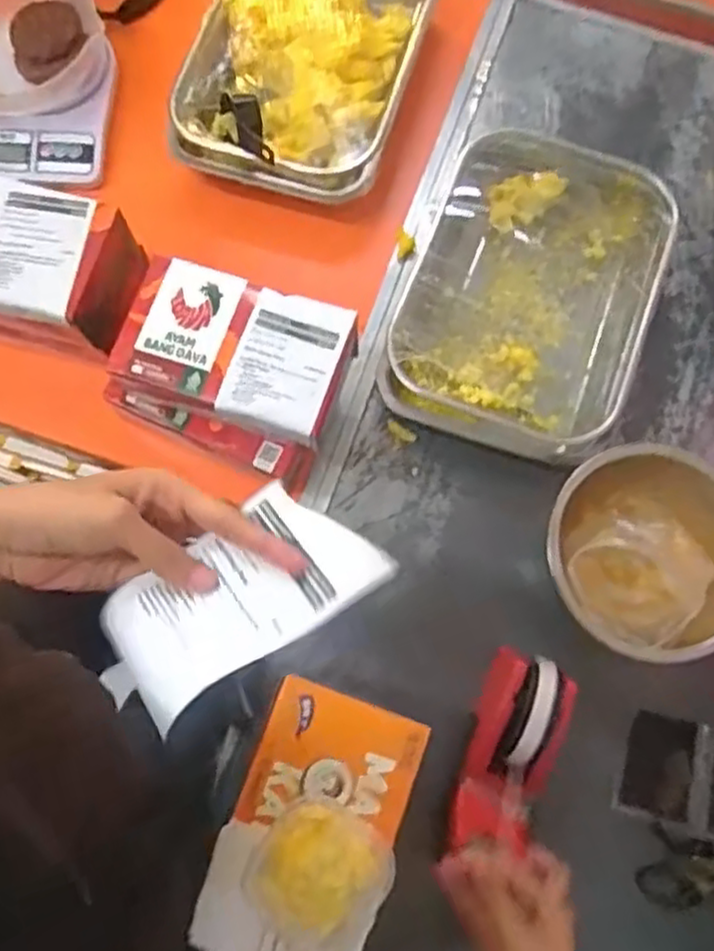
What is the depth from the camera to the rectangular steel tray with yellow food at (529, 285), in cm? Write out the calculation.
Opposite edges: (577, 144), (483, 445)
Real size parallel to the image plane: about 30.2 cm
Size in pixels = sqrt((577 - 483)^2 + (445 - 144)^2) = 315 px
Focal length: about 710 px
Distance from the camera = focal length * real size / size in pixels = 710 * 30.2 / 315 = 68.1 cm
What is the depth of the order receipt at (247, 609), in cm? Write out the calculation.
Opposite edges: (132, 687), (355, 532)
Real size parallel to the image plane: about 13.9 cm
Size in pixels = sqrt((355 - 132)^2 + (687 - 532)^2) = 272 px
Distance from the camera = focal length * real size / size in pixels = 710 * 13.9 / 272 = 36.3 cm
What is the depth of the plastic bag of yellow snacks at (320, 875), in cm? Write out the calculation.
Opposite edges: (320, 797), (320, 950)
Real size parallel to the image plane: about 9.8 cm
Size in pixels = 950 - 797 = 153 px
Distance from the camera = focal length * real size / size in pixels = 710 * 9.8 / 153 = 45.5 cm
